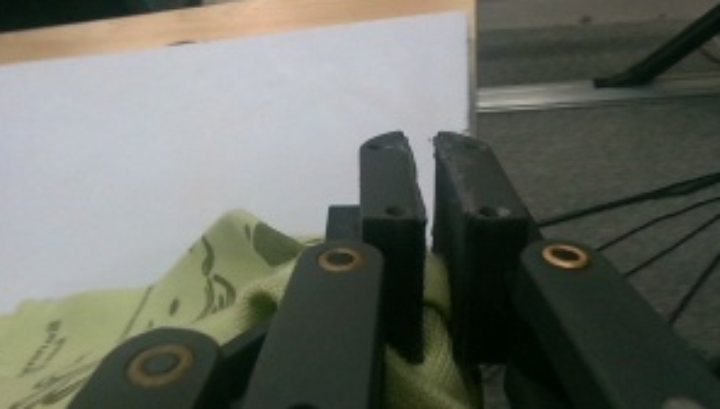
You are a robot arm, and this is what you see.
The depth of pixel column 395, row 1 is 0.43 meters.
Pixel column 509, row 200 lies at roughly 0.08 meters from the camera.
Pixel column 492, row 249 lies at roughly 0.08 meters from the camera.
The real-world distance between pixel column 492, row 249 and pixel column 395, row 1 is approximately 0.39 meters.
